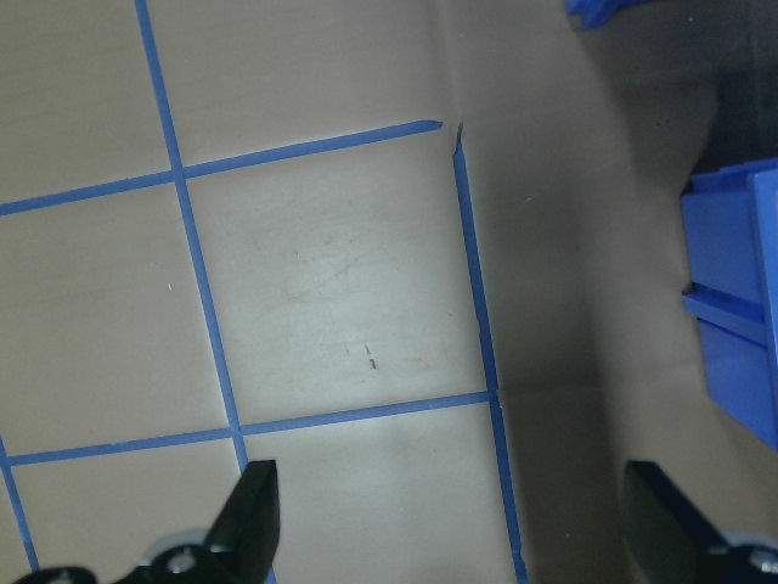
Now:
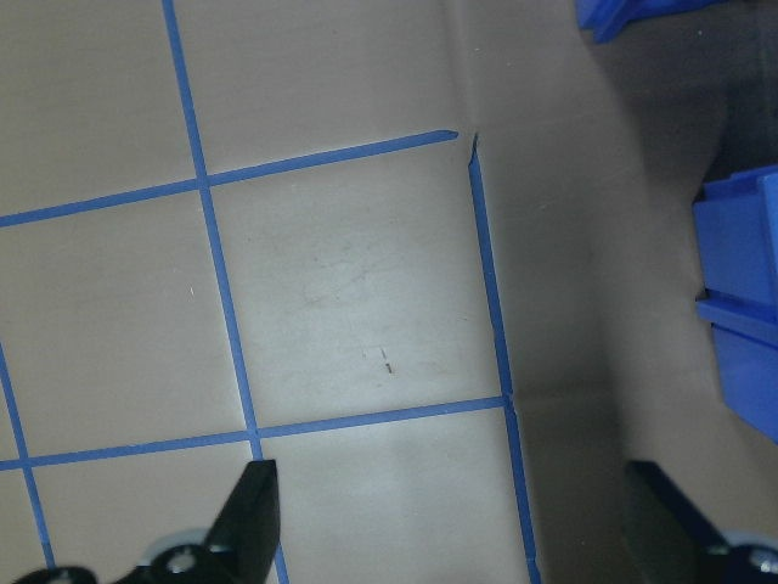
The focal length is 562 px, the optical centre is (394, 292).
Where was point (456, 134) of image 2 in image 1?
[440, 124]
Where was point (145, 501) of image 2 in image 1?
[127, 499]
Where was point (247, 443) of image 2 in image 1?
[229, 440]
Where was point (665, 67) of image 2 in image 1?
[655, 55]
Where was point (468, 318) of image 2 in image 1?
[453, 313]
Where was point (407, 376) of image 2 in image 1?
[392, 372]
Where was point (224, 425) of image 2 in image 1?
[206, 422]
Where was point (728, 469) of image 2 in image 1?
[713, 461]
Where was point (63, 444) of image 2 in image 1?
[42, 443]
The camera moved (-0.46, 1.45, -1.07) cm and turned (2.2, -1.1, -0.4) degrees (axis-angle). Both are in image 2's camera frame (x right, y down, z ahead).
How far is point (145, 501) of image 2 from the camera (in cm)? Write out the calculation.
Same point in image 1: (127, 499)
Lens distortion: small
Corrected for the turn = (127, 499) rotated by (-2.2, 1.1, 0.4) degrees = (135, 520)
Disparity in y = 520 - 501 = 19 px
Pixels from centre = 520 - 292 = 228 px
Depth = (focal length * move down - pixels from centre * move ahead) / disparity = (562 * 1.45 - 228 * (-1.07)) / 19 = (814.9 - (-243.96)) / 19 = 1058.86 / 19 = 55.7 cm
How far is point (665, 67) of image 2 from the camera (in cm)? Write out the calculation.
Same point in image 1: (655, 55)
Lens distortion: small
Corrected for the turn = (655, 55) rotated by (-2.2, 1.1, 0.4) degrees = (666, 80)
Disparity in y = 80 - 67 = 13 px
Pixels from centre = 80 - 292 = -212 px
Depth = (focal length * move down - pixels from centre * move ahead) / disparity = (562 * 1.45 - (-212) * (-1.07)) / 13 = (814.9 - 226.84) / 13 = 588.06 / 13 = 45.2 cm
